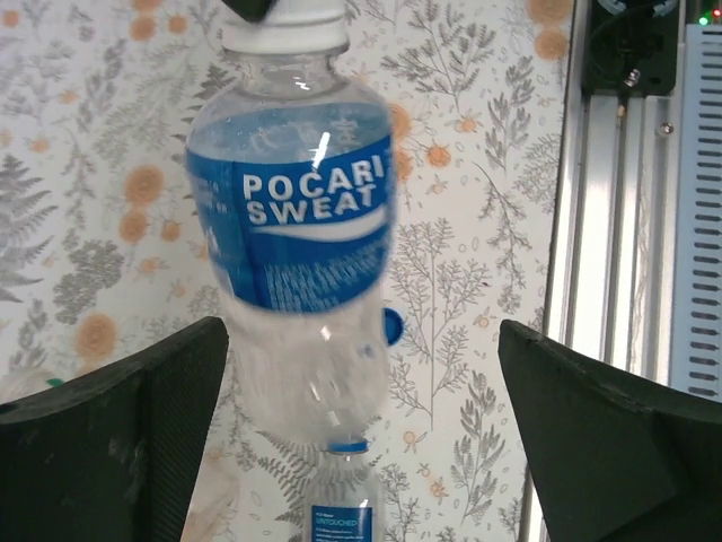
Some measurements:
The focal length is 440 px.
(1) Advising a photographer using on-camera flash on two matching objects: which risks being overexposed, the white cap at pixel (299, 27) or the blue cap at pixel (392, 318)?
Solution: the white cap
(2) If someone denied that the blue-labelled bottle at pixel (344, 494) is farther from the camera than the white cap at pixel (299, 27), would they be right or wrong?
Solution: wrong
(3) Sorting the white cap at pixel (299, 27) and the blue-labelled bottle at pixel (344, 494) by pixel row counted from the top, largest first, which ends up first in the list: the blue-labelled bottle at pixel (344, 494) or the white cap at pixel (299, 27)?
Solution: the blue-labelled bottle
